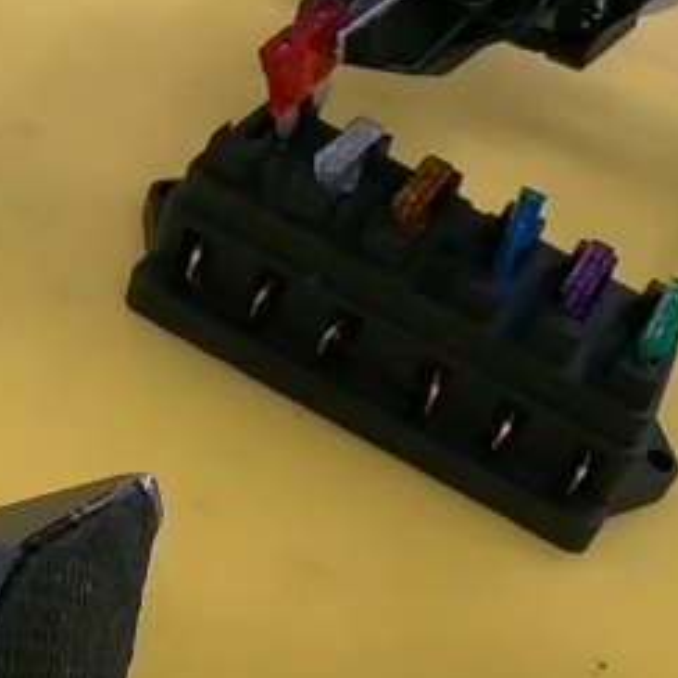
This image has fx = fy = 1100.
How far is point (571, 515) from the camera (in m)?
0.19
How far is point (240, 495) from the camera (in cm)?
18.6
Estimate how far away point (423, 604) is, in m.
0.18
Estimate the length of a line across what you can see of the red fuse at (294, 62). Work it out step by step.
True size ≈ 2.1 cm
Endpoints: (268, 95), (342, 2)
Size in the image = √((342 - 268)² + (95 - 2)²) = 119 px
